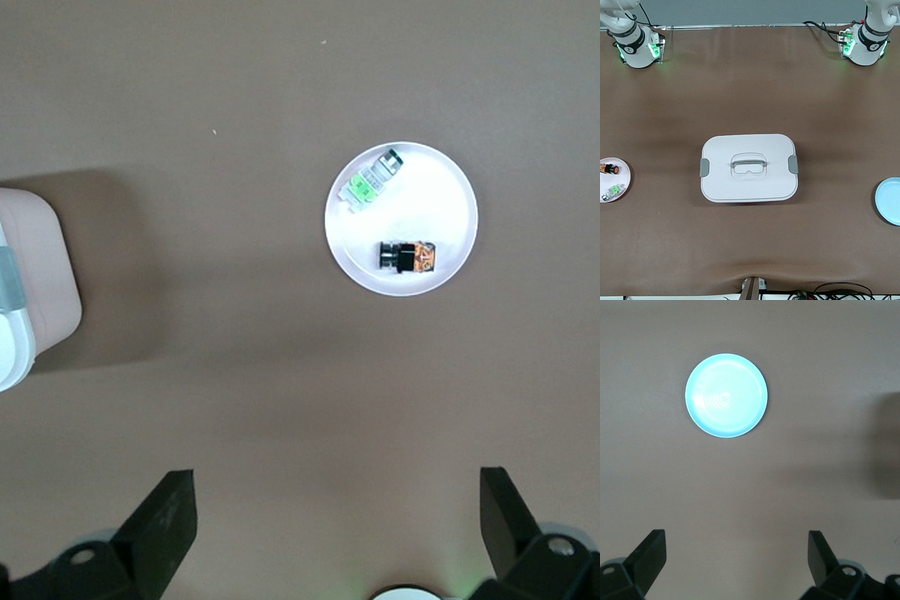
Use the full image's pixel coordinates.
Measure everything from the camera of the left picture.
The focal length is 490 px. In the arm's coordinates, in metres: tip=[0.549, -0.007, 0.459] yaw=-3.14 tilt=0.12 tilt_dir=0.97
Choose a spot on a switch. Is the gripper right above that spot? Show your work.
Switch: at (410, 256)
Where the gripper would land: (381, 271)
Gap right in the image ≈ 0.035 m
Gap up in the image ≈ 0.021 m
Image right, in the arm's axes = (cos(yaw), sin(yaw)) = (cos(-3.14), sin(-3.14)) = (-1.000, -0.002)
Image up, in the arm's axes = (-sin(yaw), cos(yaw)) = (0.002, -1.000)
Move = gap right × image right + gap up × image up = 0.035 × (-1.000, -0.002) + 0.021 × (0.002, -1.000) = (-0.035, -0.021) m
Goal = tip + move = (0.549, -0.007) + (-0.035, -0.021) = (0.514, -0.028) m
Length of the move = √((-0.035)² + (-0.021)²) = 0.041 m
Lined up (within 0.02 m)? 0.041 ≥ 0.02, so no
